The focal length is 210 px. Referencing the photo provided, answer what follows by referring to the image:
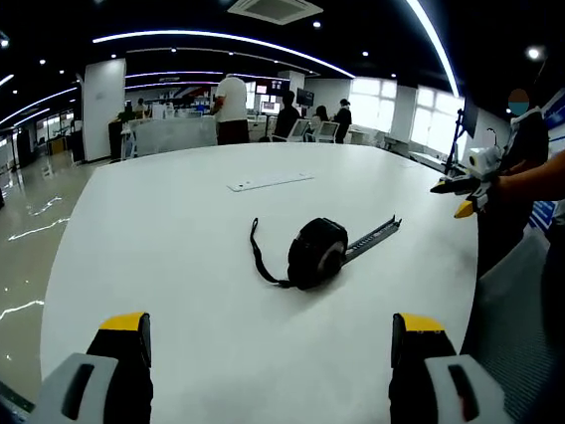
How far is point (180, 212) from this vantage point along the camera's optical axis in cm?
40.6

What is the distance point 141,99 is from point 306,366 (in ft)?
23.405

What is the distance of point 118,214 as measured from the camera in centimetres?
36.8

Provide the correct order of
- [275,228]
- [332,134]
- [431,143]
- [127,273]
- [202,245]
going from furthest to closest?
1. [431,143]
2. [332,134]
3. [275,228]
4. [202,245]
5. [127,273]

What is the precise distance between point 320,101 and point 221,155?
23.747ft

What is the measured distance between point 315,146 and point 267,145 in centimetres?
34.5

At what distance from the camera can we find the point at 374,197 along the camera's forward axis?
0.609 meters

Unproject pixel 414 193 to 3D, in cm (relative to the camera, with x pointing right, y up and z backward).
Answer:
(53.7, 7.9, -73.1)

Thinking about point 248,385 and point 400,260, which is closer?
point 248,385

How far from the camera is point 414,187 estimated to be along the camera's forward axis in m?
0.814

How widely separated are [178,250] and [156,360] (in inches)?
7.36

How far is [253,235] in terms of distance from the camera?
35.6cm

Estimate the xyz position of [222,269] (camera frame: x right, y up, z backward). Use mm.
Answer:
(-85, -81, -281)

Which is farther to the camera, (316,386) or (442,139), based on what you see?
(442,139)

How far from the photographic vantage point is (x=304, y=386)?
0.482ft

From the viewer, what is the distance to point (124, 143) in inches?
98.07

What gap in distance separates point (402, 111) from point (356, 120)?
1655 millimetres

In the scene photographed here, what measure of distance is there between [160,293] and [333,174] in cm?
69.8

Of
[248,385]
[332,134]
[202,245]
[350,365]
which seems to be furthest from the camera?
[332,134]

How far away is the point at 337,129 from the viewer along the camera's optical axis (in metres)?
4.042

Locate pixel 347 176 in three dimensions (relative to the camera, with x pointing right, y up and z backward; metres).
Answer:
(0.250, 0.137, -0.774)

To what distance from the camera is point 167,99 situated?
203.19 inches

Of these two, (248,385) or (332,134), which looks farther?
(332,134)
